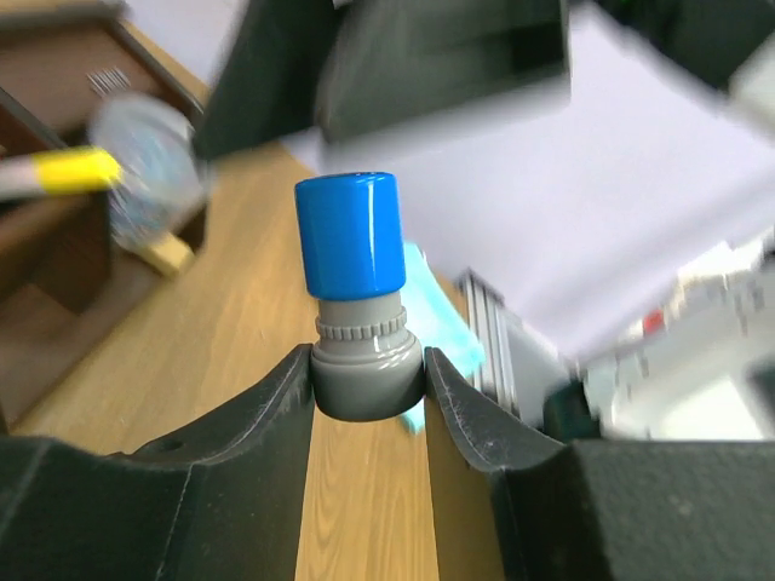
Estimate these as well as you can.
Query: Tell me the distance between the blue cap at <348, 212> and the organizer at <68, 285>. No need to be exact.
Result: ~20 cm.
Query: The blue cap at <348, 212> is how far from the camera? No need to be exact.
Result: ~12 cm.
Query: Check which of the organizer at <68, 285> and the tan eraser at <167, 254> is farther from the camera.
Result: The tan eraser.
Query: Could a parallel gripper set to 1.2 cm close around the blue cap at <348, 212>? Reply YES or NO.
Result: NO.
